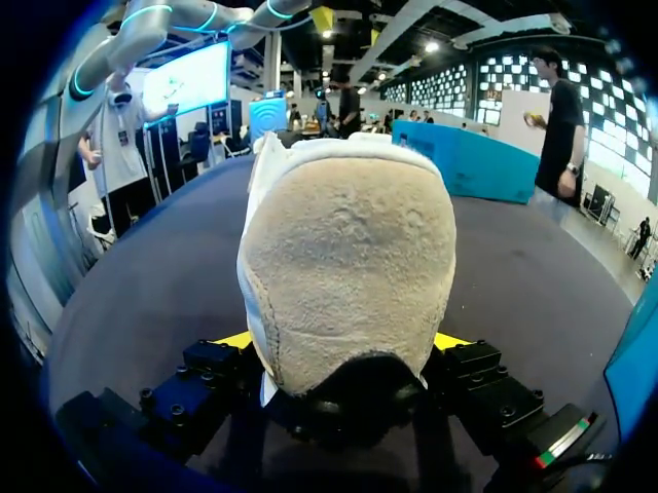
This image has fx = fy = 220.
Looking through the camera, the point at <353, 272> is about 2 inches away.
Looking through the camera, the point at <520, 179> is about 15 inches away.
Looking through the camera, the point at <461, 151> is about 13 inches away.
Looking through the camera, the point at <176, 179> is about 80 inches away.
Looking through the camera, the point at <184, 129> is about 115 inches away.
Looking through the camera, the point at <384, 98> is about 227 inches away.
